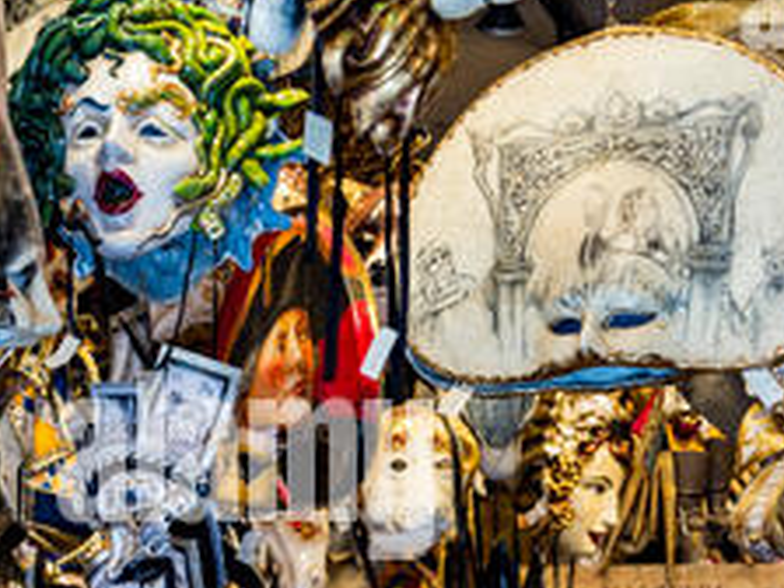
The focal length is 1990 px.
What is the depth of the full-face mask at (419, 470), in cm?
331.8
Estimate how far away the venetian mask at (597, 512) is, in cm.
335.5
